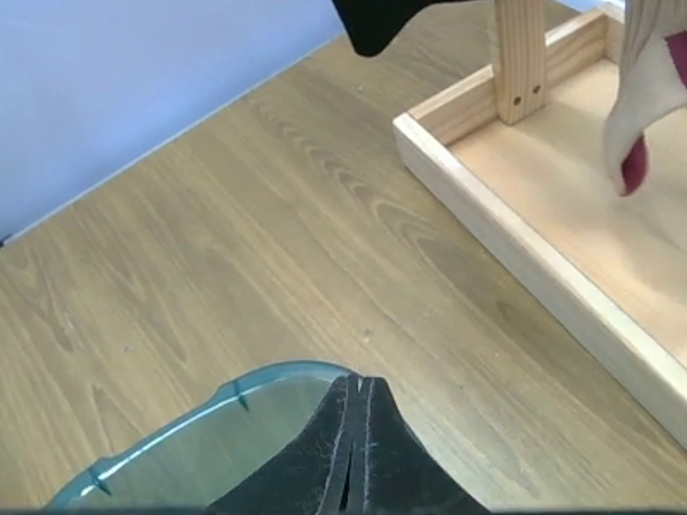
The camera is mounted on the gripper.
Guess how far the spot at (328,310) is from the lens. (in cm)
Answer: 55.1 cm
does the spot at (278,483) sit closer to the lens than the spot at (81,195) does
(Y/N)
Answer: Y
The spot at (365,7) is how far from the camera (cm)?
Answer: 43.3 cm
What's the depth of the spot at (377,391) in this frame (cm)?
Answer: 13.3 cm
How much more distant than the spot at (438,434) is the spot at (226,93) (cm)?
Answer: 36.9 cm
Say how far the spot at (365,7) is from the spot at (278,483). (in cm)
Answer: 39.3 cm
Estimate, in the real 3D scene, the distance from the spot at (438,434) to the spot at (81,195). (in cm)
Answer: 48.3 cm
